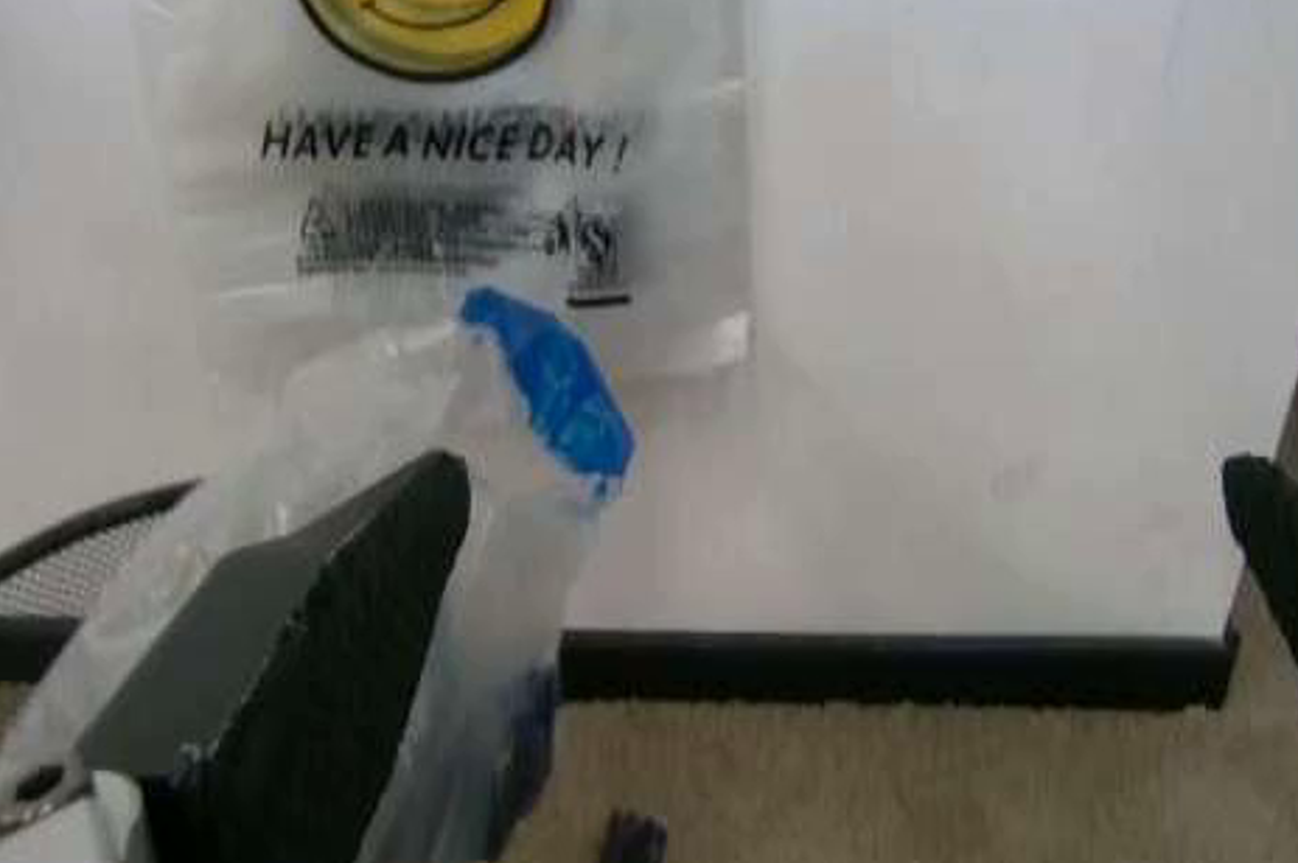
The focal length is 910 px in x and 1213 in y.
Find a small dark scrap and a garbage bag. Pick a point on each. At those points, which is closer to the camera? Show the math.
Small dark scrap: pixel (626, 855), depth ≈ 60.6 cm
Garbage bag: pixel (438, 96), depth ≈ 47.4 cm
Depths: 47.4 < 60.6
Answer: garbage bag
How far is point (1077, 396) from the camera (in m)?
0.564
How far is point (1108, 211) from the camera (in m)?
0.512
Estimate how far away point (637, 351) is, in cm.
54.2
